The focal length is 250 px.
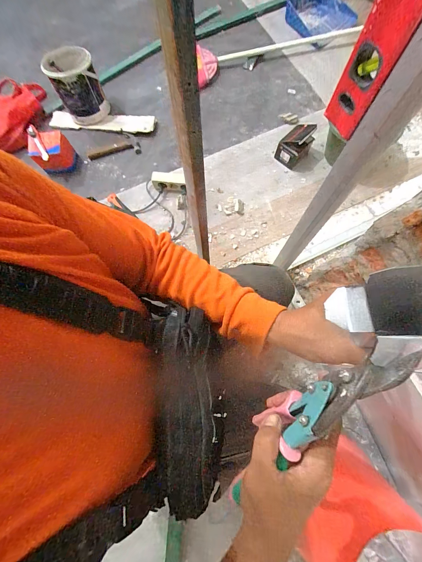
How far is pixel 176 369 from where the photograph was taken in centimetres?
30.5

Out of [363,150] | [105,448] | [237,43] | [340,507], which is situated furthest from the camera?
[237,43]

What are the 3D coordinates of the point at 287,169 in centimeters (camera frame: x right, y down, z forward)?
(31.6, -45.8, 103.4)

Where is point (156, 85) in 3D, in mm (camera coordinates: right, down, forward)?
(-249, -883, 1136)

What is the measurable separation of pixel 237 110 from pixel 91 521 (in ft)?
4.32

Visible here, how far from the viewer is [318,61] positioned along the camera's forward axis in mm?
1259

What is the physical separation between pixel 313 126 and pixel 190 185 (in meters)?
0.88

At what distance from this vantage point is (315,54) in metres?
1.23

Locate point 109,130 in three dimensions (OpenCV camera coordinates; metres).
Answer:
(-0.435, -0.645, 1.079)

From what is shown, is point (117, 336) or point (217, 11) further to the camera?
point (217, 11)

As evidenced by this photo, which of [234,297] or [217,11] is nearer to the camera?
[234,297]

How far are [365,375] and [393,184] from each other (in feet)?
3.59

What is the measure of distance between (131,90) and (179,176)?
27.65 inches

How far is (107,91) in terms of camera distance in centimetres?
135.7

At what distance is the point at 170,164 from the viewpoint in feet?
3.50

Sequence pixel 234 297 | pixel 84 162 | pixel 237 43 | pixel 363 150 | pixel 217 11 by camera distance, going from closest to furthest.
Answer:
1. pixel 234 297
2. pixel 363 150
3. pixel 84 162
4. pixel 237 43
5. pixel 217 11

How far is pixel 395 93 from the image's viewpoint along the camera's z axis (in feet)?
0.94

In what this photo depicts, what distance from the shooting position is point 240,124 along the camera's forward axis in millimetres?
1096

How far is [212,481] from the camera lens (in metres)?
0.30

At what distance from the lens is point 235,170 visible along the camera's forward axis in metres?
1.04

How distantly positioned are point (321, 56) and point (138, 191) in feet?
3.76

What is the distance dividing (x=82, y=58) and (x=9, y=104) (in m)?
0.46

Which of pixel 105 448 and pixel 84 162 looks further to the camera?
pixel 84 162
